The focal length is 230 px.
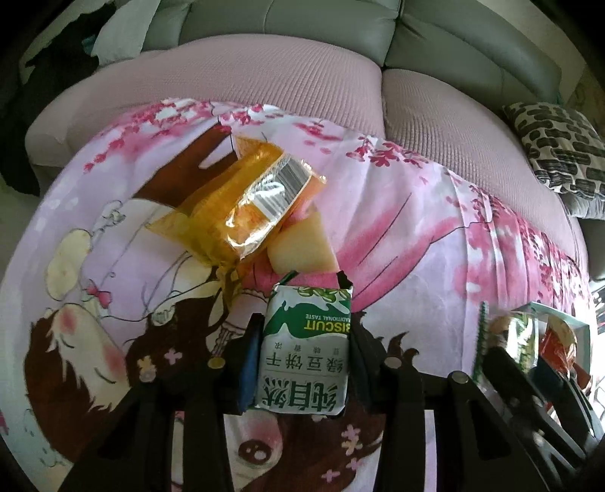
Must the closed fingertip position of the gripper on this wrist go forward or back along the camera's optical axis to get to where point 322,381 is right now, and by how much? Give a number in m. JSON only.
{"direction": "back", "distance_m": 0.040}

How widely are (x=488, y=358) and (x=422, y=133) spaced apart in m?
0.32

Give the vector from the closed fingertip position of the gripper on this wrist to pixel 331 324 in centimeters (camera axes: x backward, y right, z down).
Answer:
(2.9, 1.4, -0.6)

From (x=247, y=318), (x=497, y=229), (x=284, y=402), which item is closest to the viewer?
(x=284, y=402)

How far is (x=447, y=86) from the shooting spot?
17.46 inches

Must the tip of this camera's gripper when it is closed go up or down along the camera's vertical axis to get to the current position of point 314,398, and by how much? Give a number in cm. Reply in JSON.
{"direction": "down", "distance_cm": 2.5}

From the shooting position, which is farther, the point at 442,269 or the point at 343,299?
the point at 442,269

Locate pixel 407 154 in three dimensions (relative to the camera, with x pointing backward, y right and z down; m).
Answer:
(-0.223, 0.119, -0.119)

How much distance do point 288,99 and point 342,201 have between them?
0.668 feet

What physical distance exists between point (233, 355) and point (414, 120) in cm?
40.7

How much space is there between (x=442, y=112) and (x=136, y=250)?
0.51m

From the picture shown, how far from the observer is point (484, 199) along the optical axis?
21.9 centimetres

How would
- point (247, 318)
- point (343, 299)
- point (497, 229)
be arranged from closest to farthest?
point (343, 299), point (247, 318), point (497, 229)

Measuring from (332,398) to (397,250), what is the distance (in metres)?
0.12

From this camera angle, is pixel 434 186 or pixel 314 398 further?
pixel 434 186

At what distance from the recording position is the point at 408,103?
1.106ft

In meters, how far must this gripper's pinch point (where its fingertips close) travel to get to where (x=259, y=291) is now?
0.03

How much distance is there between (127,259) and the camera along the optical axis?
127 mm

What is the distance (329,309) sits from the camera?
10.5 centimetres

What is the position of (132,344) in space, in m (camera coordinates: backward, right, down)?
(-0.111, -0.106, 0.052)

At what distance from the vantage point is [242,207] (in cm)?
10.9

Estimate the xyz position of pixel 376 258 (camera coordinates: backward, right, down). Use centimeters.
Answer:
(-16.0, 5.4, -0.1)

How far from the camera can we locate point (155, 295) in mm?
125

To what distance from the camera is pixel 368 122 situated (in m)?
0.29

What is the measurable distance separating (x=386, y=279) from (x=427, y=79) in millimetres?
691

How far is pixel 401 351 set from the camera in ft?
0.44

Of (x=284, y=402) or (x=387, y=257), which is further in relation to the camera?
(x=387, y=257)
